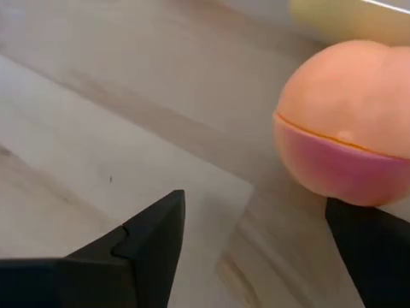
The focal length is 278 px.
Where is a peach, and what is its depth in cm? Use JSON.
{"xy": [372, 122], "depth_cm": 7.0}
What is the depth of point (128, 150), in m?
0.13
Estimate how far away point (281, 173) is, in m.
0.11
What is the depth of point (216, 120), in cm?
12.4
